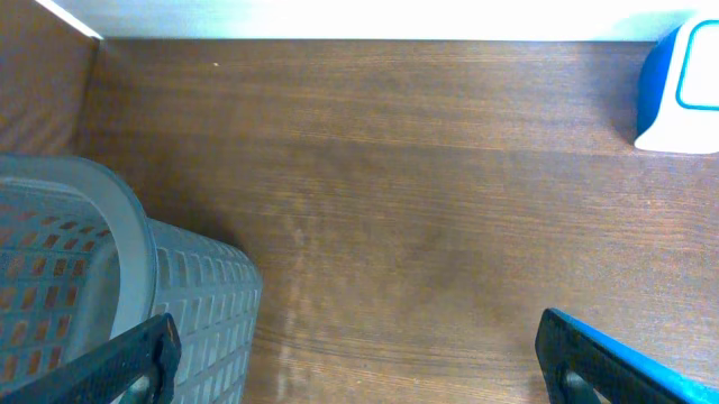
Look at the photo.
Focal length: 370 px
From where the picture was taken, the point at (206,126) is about 52.8 cm away.
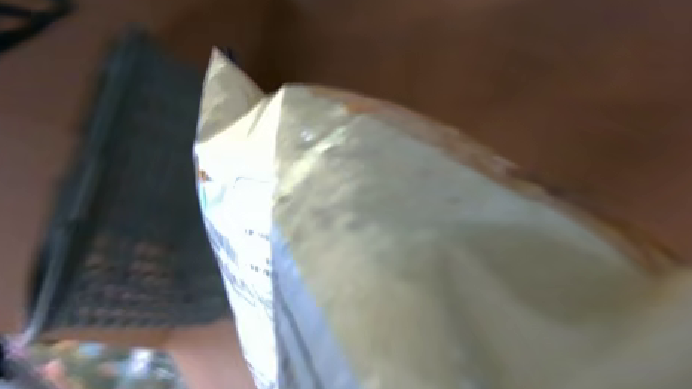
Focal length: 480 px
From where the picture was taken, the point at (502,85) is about 47.6 cm away.
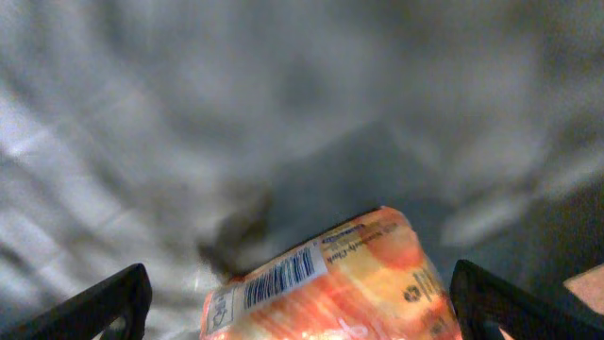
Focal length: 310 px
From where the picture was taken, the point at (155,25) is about 8.2 cm away.
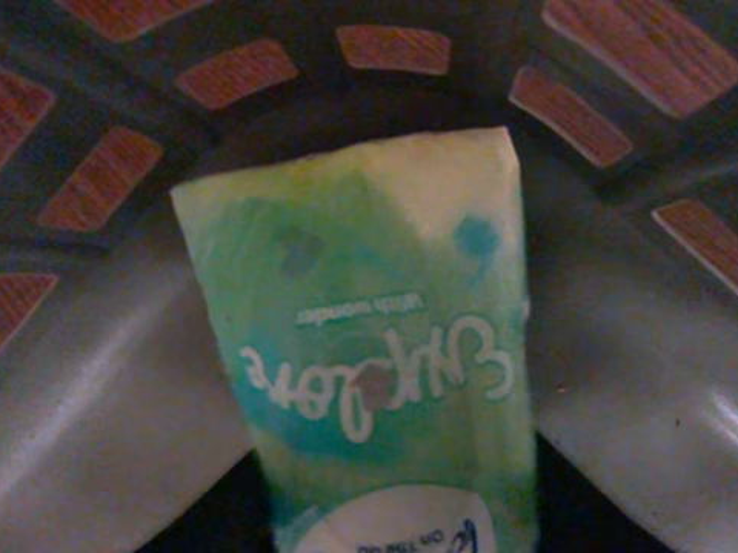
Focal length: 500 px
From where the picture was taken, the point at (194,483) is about 11.6 cm away.
